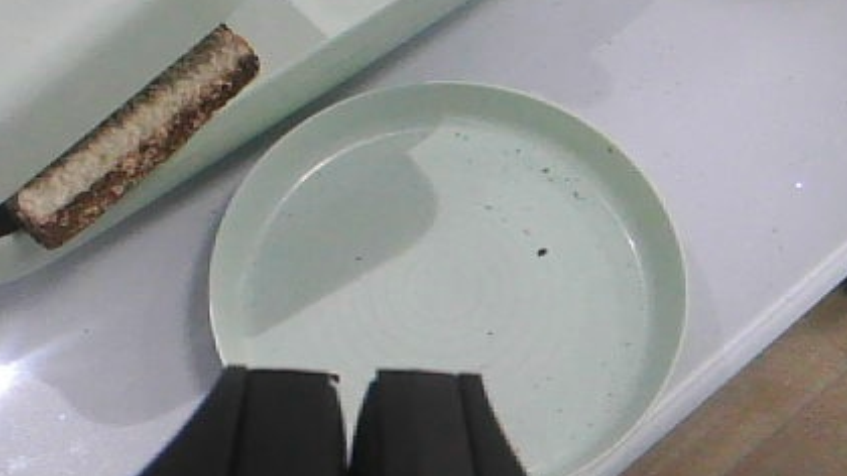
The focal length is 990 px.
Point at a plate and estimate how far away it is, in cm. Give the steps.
Position in the image: (430, 226)
Edges: (241, 189), (679, 342)
Size in the image = sqrt((679 - 241)**2 + (342 - 189)**2) = 464 px
Physical size ~ 18.2 cm
Depth = focal length * physical size / size in the image = 990 * 18.2 / 464 = 38.8 cm
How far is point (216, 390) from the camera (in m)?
0.109
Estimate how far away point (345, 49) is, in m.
0.410
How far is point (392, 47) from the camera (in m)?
0.436
